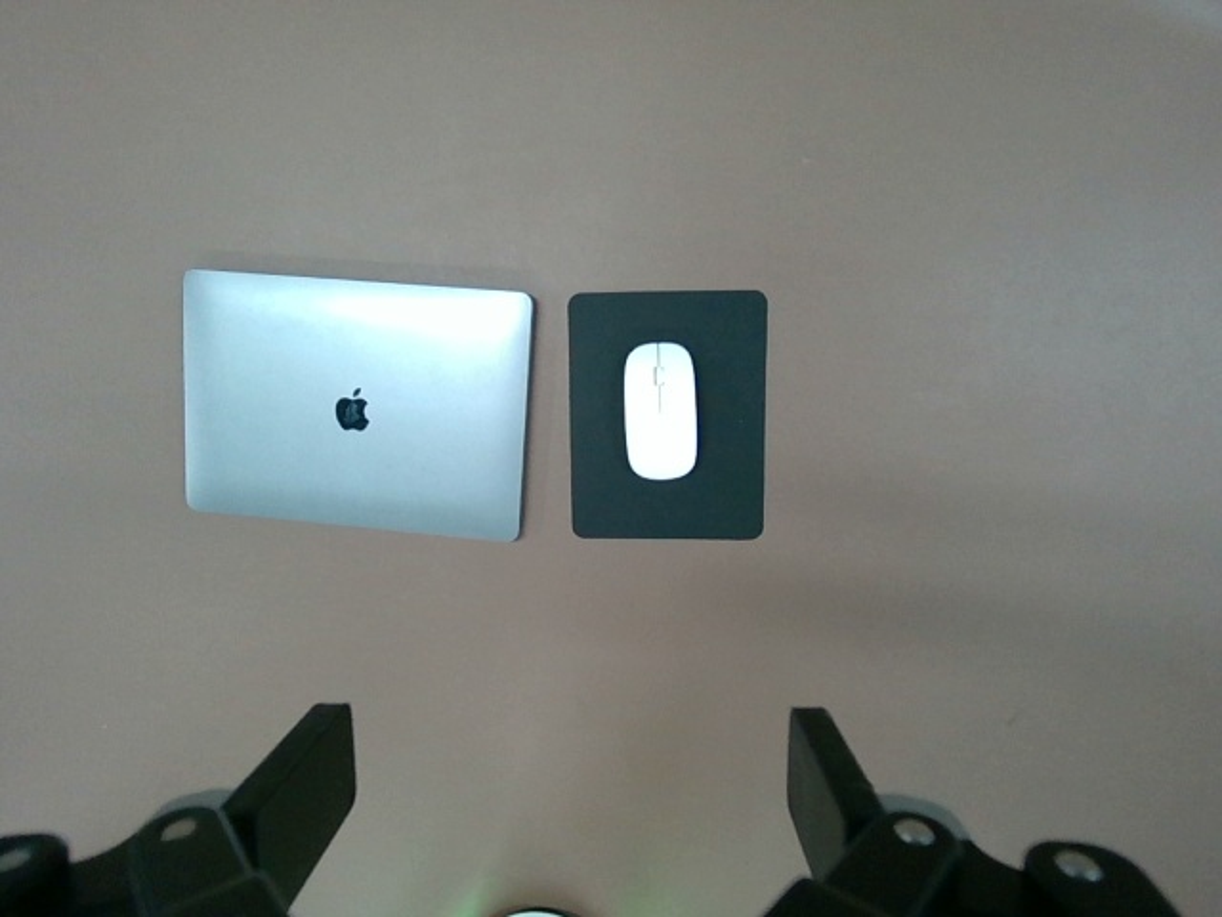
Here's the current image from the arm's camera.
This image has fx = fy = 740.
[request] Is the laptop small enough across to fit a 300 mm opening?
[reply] Yes.
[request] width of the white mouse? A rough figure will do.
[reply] 57 mm.
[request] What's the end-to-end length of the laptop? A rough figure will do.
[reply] 305 mm.
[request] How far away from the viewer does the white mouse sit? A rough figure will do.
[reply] 601 mm.
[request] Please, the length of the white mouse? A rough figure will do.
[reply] 113 mm.
